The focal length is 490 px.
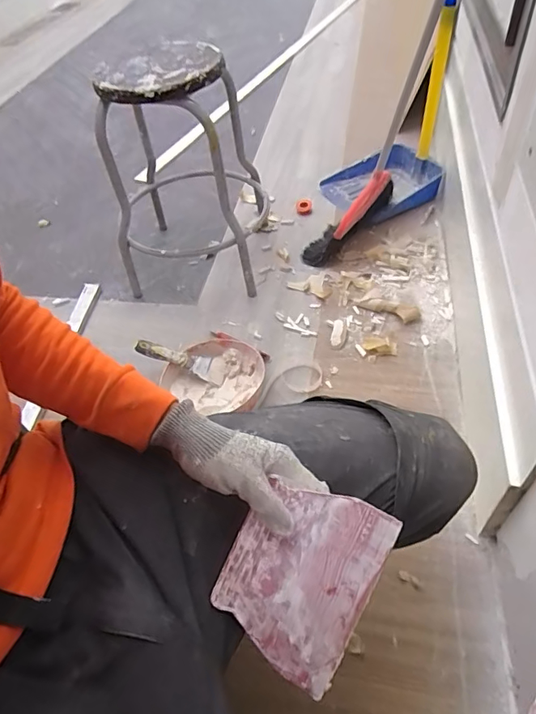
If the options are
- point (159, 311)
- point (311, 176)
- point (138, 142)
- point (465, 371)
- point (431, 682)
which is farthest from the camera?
point (138, 142)

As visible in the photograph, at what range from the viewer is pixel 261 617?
45.0 centimetres

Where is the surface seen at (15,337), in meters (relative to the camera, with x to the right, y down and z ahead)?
(-0.246, -0.019, 0.475)

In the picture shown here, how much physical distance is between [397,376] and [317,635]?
65.9 centimetres

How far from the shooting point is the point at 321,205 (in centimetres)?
145.4

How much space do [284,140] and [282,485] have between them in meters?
1.579

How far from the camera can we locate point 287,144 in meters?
1.738

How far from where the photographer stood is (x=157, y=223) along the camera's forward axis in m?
1.433

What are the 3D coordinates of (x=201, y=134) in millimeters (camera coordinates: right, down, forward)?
(-219, -727, 1591)

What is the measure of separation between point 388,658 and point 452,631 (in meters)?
0.103

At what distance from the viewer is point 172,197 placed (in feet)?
5.321

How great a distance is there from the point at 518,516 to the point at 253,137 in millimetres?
1664

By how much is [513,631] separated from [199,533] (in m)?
0.508

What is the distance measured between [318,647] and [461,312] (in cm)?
89.3

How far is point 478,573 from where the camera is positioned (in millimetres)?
740

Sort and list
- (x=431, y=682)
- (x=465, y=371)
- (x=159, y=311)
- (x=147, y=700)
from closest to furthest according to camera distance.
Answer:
(x=147, y=700) → (x=431, y=682) → (x=465, y=371) → (x=159, y=311)

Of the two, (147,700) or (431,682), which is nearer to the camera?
(147,700)

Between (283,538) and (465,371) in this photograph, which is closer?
(283,538)

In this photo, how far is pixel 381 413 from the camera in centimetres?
55.6

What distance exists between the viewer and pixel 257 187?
128.3 centimetres

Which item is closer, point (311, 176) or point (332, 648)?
point (332, 648)

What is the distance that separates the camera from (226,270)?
1304 mm

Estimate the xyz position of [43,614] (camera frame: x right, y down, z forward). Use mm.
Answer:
(-193, 221, 418)
